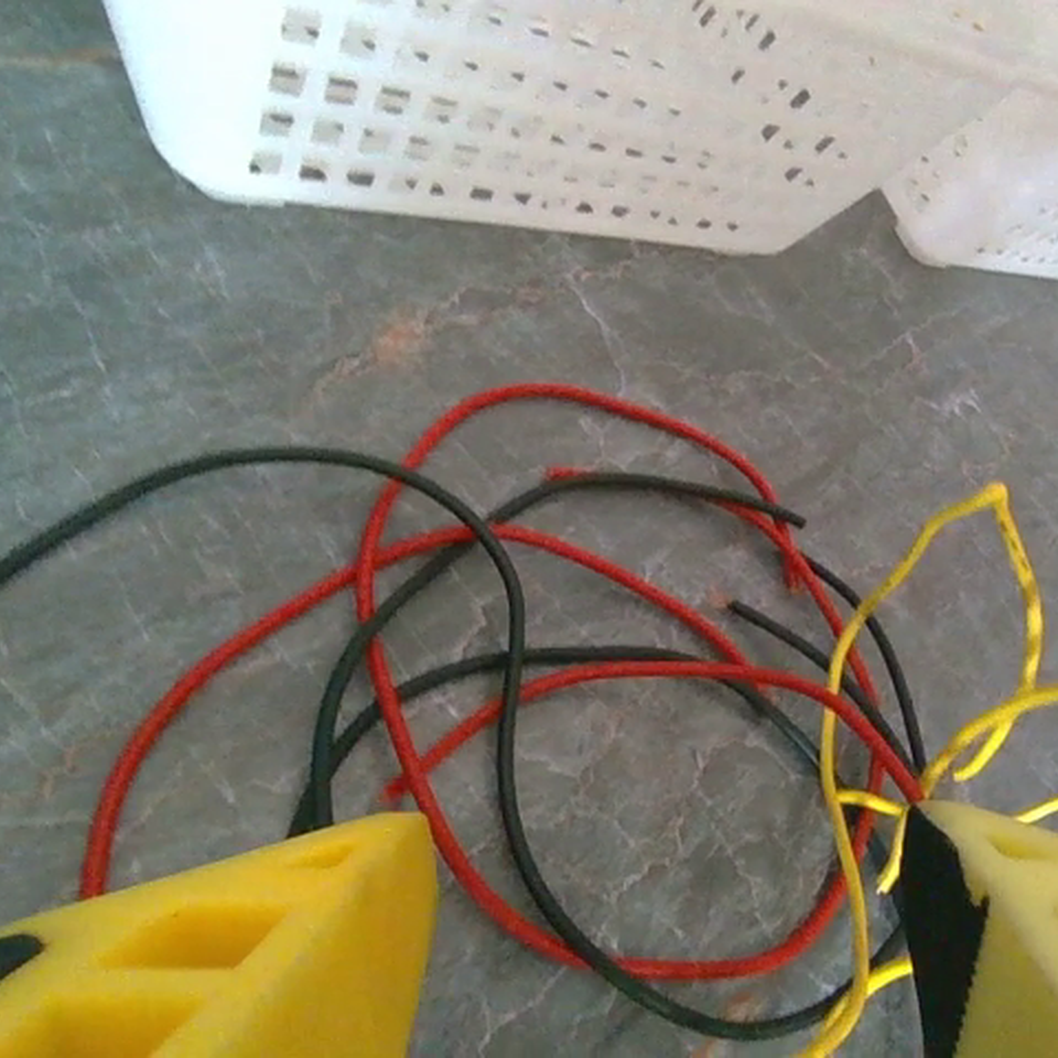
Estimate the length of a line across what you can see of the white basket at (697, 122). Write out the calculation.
Physical size: about 20.1 cm
Edge pixels: (146, 125), (962, 125)
Apparent size = 962 - 146 = 816 px
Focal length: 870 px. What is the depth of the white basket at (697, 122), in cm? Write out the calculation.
Distance = focal length * physical size / apparent size = 870 * 20.1 / 816 = 21.4 cm
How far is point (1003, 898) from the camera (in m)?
0.069
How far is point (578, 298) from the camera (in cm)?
25.2
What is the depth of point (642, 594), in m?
0.205
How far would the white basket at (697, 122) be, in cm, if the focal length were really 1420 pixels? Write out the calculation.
Distance = focal length * physical size / apparent size = 1420 * 20.1 / 816 = 35.0 cm
